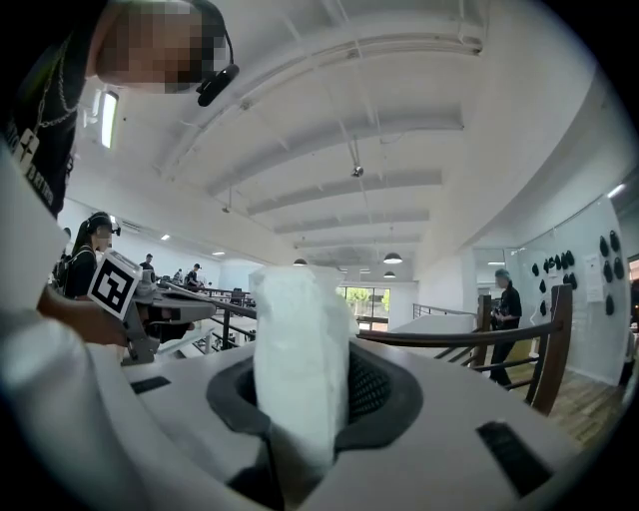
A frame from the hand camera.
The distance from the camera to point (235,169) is 2.70m.
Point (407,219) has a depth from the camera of 4.01m.
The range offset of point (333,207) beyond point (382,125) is 2.46m.
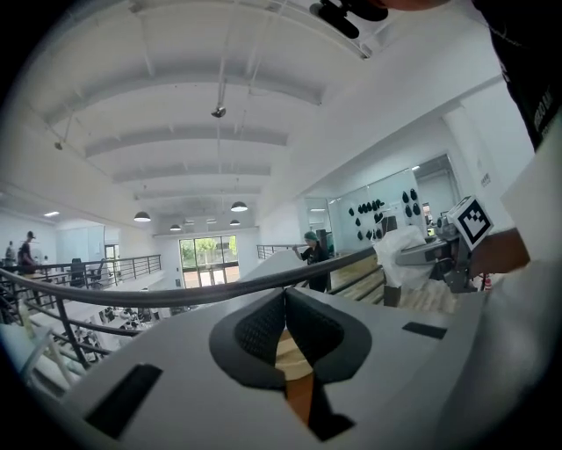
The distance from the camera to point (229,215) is 6.16m.
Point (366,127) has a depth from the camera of 1.42m.
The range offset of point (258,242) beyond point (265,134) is 3.78m.
